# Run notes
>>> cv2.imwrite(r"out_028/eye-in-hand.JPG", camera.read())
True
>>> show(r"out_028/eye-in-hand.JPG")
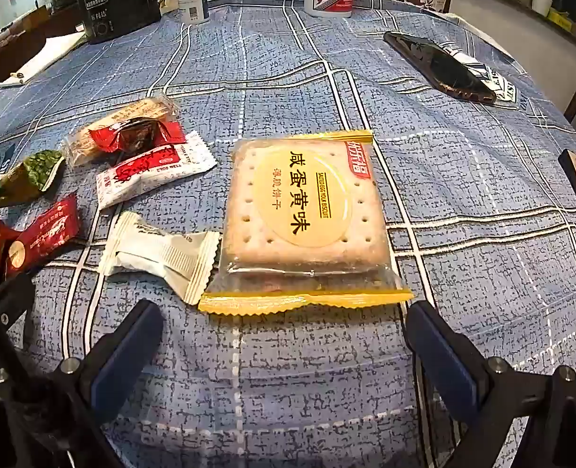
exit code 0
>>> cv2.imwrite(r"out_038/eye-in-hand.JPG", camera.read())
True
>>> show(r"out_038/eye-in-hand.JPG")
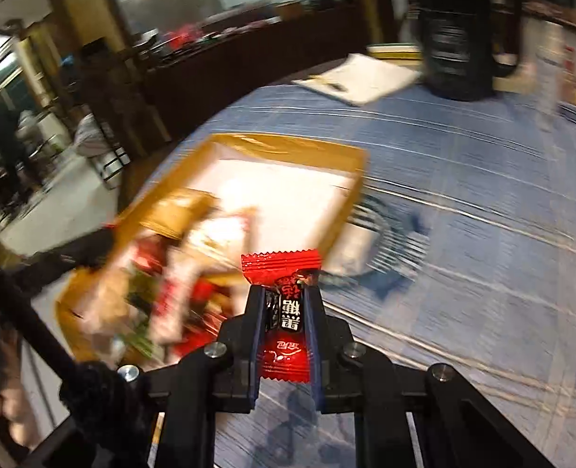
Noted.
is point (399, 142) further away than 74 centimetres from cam no
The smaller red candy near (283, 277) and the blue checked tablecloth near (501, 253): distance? 20.9 centimetres
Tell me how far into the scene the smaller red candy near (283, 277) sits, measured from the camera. 12.7 centimetres
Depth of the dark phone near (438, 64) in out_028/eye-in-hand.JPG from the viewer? 24.9 centimetres
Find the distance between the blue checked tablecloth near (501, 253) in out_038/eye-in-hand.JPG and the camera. 20.9 centimetres
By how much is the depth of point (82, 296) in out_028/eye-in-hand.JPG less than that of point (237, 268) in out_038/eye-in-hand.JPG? 12.5 centimetres
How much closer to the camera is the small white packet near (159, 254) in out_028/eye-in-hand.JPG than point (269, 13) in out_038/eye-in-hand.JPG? 113.8 centimetres
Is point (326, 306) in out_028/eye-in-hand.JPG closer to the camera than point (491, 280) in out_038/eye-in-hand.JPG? yes
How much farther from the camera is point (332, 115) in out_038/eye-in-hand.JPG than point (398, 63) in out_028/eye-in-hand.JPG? 18.5 centimetres
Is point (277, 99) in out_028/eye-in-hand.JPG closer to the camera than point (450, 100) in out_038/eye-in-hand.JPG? yes
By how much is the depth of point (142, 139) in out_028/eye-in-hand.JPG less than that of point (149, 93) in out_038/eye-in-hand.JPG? 92.7 centimetres
